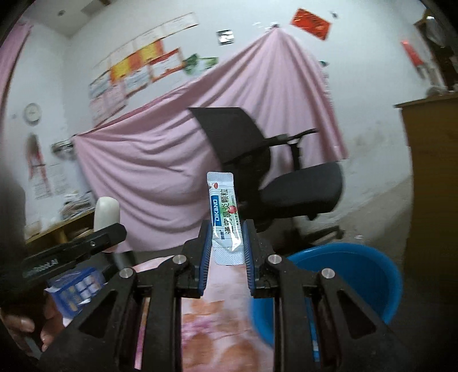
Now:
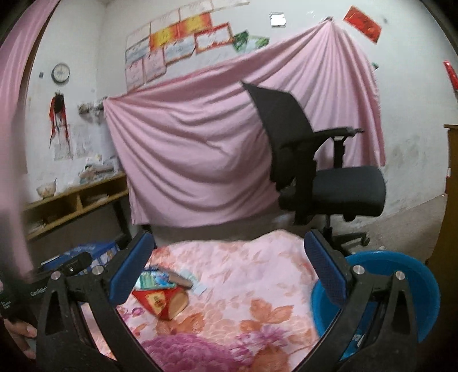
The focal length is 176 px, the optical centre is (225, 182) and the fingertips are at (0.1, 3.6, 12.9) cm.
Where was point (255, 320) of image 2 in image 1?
[193, 313]
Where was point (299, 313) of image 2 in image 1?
[229, 307]
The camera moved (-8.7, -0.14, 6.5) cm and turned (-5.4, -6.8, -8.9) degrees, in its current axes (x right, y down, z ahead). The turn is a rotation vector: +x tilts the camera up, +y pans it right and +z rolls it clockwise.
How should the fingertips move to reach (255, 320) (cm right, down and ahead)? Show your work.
In image 1: (193, 313)
Lens distortion: too large to triangulate
Depth by eye ≈ 16.4 cm
Right of the camera ≈ 3.6 cm
Down from the camera ≈ 16.8 cm
From the fingertips = (right, down, depth) - fingertips = (3.6, 16.8, 16.4) - (0.1, 3.6, 12.9) = (3.5, 13.2, 3.5) cm
Would closing now pinch that exact spot? no
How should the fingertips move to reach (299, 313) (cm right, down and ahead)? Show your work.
In image 1: (229, 307)
Lens distortion: too large to triangulate
Depth by eye ≈ 15.8 cm
Right of the camera ≈ 9.1 cm
Down from the camera ≈ 16.2 cm
From the fingertips = (right, down, depth) - fingertips = (9.1, 16.2, 15.8) - (0.1, 3.6, 12.9) = (9.0, 12.6, 2.9) cm
Would closing now pinch that exact spot? no
